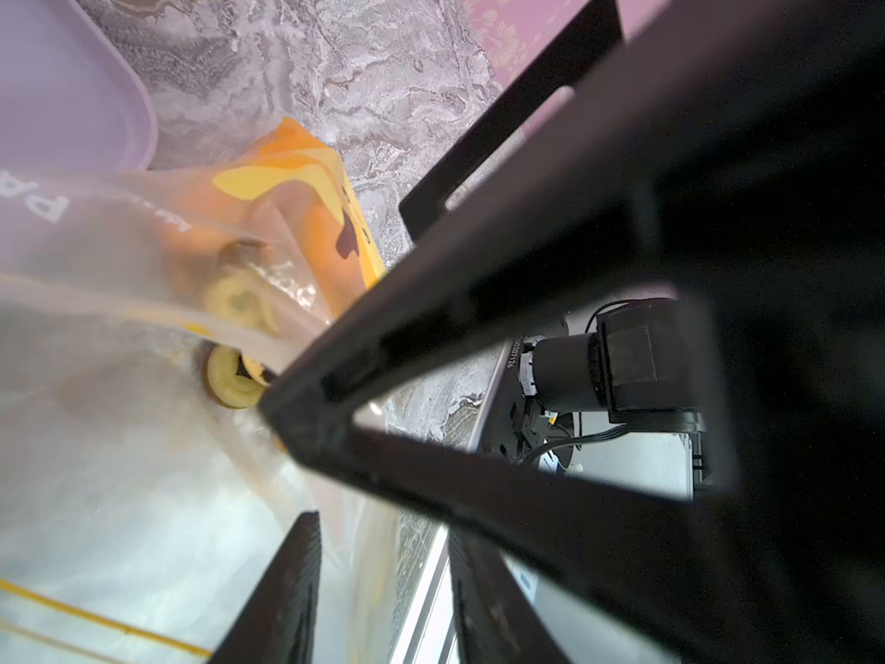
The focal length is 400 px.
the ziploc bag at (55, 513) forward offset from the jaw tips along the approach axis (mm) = 31
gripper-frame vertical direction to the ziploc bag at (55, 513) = down
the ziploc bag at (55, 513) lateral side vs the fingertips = left
